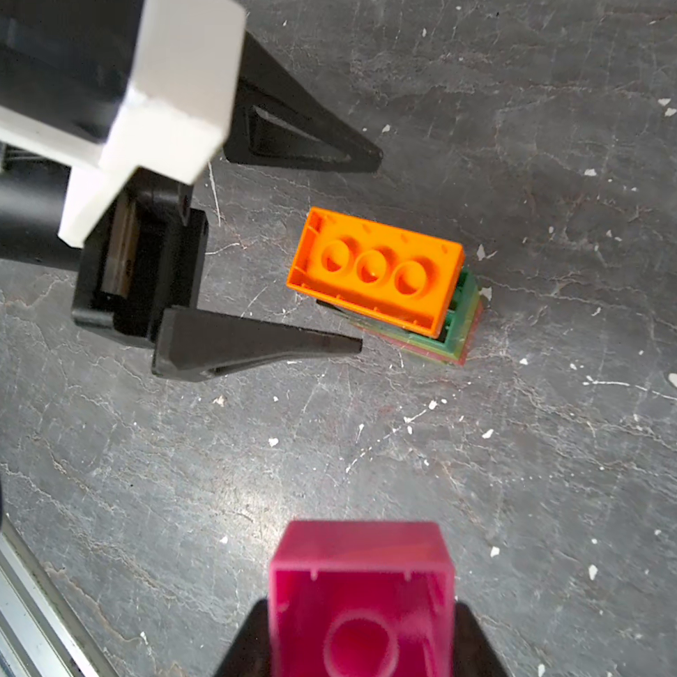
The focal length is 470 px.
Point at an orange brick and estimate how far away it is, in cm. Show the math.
Position in the image: (386, 271)
Opposite edges: (300, 242), (452, 293)
Apparent size = sqrt((452 - 300)^2 + (293 - 242)^2) = 160 px
Physical size: about 6.4 cm
Depth = focal length * physical size / apparent size = 470 * 6.4 / 160 = 18.8 cm
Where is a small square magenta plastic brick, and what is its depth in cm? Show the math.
Position in the image: (358, 579)
Opposite edges: (271, 638), (452, 640)
Apparent size = sqrt((452 - 271)^2 + (640 - 638)^2) = 181 px
Physical size: about 3.1 cm
Depth = focal length * physical size / apparent size = 470 * 3.1 / 181 = 8.0 cm
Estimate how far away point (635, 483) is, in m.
0.25
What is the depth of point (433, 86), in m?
0.32
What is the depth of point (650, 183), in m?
0.27
